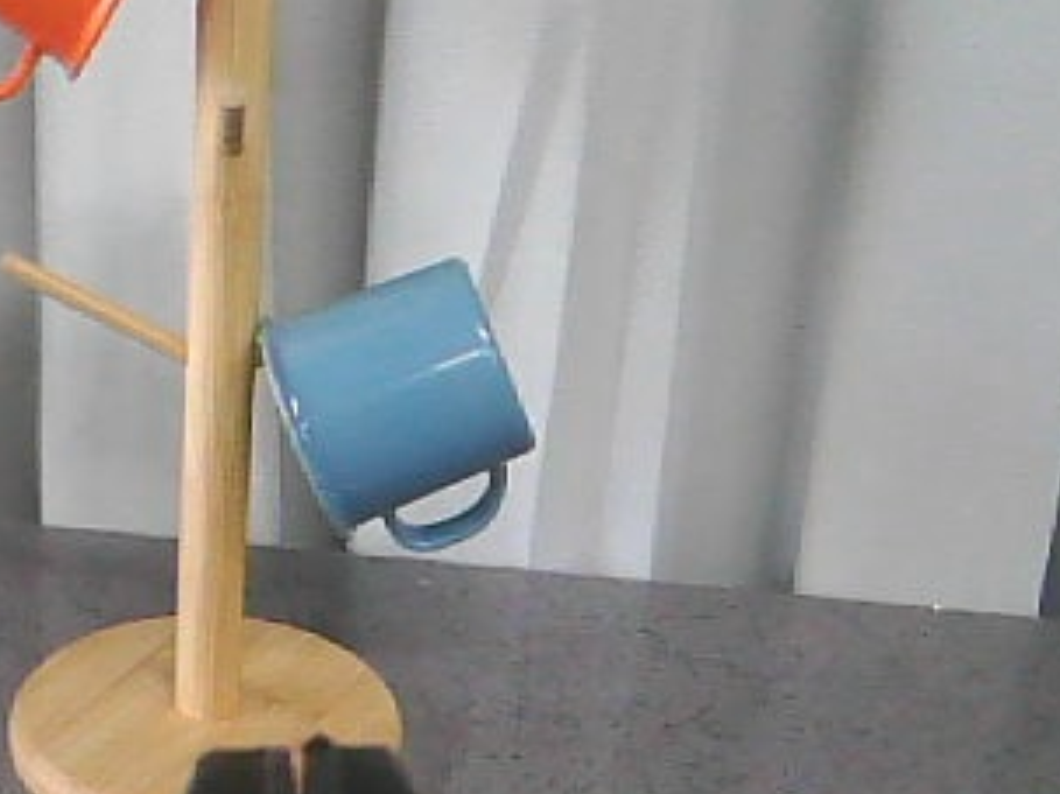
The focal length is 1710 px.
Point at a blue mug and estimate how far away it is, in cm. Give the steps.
Pixel: (390, 383)
Endpoints: (297, 458), (509, 374)
Size in pixels = sqrt((509 - 297)^2 + (458 - 374)^2) = 228 px
Real size ≈ 6.8 cm
Depth = focal length * real size / size in pixels = 1710 * 6.8 / 228 = 51.0 cm
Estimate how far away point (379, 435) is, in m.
0.504
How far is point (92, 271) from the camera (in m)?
0.706
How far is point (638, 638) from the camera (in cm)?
65.8
